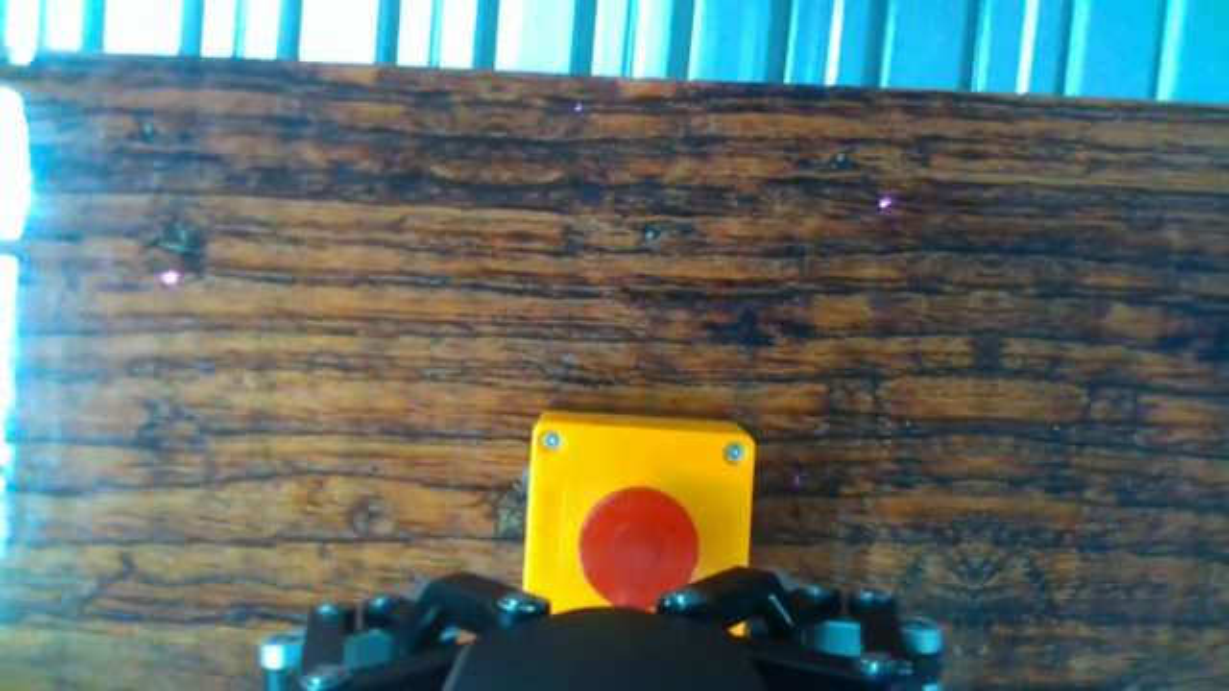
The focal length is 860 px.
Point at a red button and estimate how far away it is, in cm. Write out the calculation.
Position in the image: (638, 534)
Edge pixels: (588, 580), (686, 513)
Size in the image = sqrt((686 - 588)^2 + (580 - 513)^2) = 119 px
Actual size ≈ 3.9 cm
Depth = focal length * actual size / size in the image = 860 * 3.9 / 119 = 28.2 cm
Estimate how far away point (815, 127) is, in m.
0.36
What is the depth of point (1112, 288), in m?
0.36
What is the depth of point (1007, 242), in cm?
36.3
